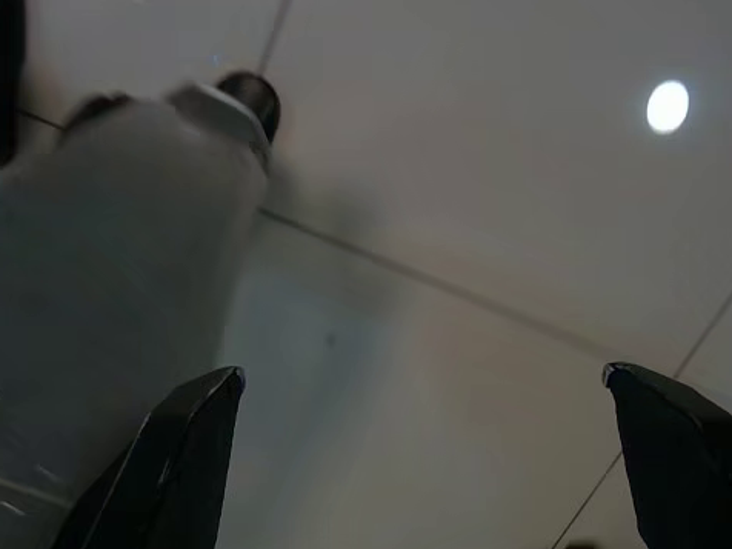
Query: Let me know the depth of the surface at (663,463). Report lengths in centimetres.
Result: about 9.1 cm
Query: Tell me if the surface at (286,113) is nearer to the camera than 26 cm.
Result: no
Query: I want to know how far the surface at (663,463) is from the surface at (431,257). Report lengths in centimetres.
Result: about 53.3 cm
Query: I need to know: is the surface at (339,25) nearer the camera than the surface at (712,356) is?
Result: yes
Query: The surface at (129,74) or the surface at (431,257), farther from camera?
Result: the surface at (431,257)
